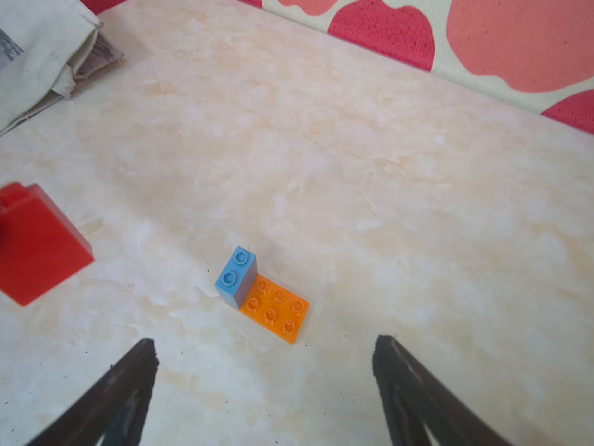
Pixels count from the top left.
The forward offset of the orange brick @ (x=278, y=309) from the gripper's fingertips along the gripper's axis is 0.092 m.
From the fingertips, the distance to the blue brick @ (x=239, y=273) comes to 0.095 m.
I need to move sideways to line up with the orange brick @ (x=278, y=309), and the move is 0.011 m right.
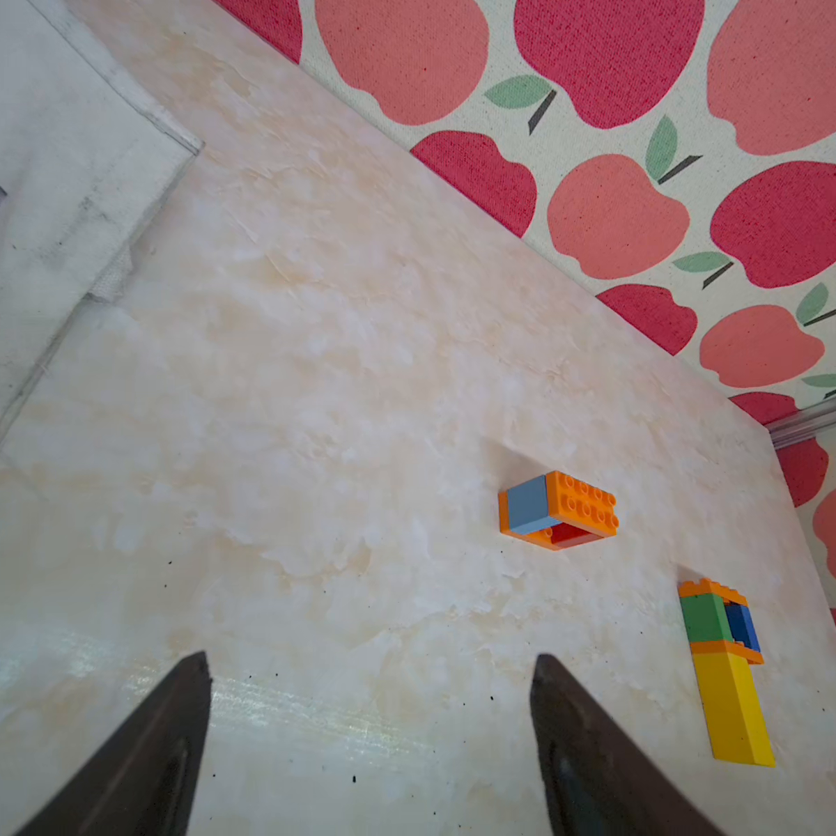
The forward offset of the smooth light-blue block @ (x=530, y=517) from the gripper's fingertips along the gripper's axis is 0.216 m.
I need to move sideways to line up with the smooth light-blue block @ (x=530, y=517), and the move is 0.120 m right.
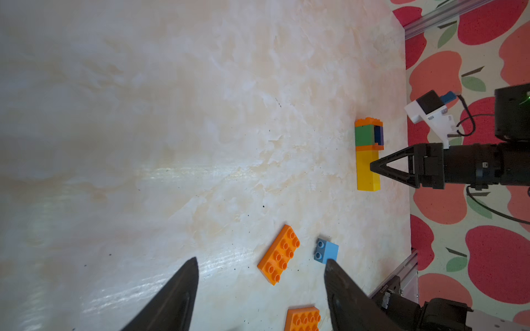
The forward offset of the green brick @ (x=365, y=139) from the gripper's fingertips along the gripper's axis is 0.294 m.
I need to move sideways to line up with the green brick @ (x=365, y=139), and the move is 0.213 m right.
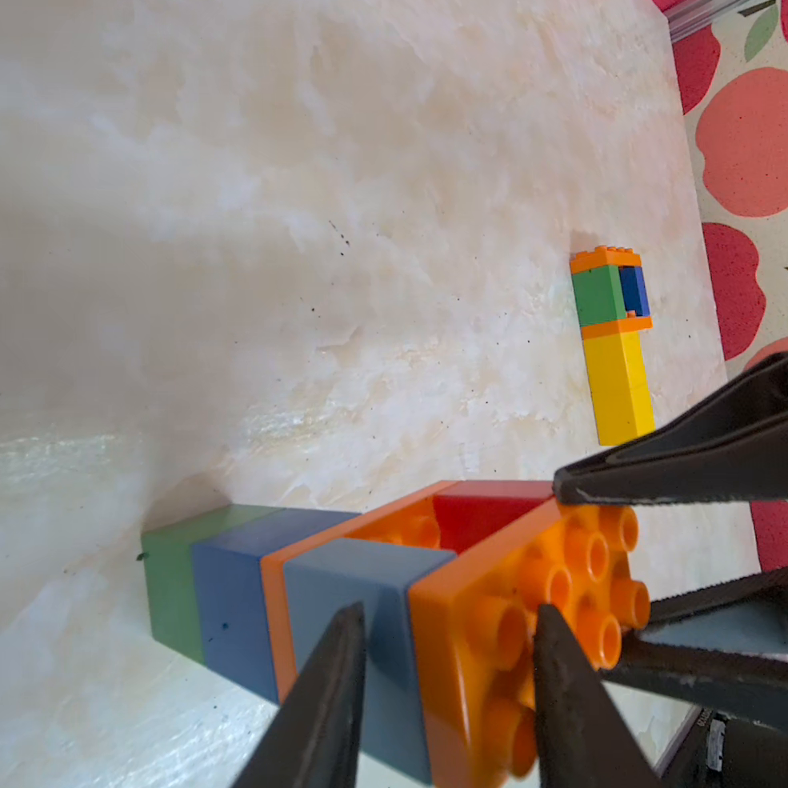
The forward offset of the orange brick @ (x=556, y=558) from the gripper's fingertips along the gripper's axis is 0.013 m.
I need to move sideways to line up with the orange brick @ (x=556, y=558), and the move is 0.022 m right.
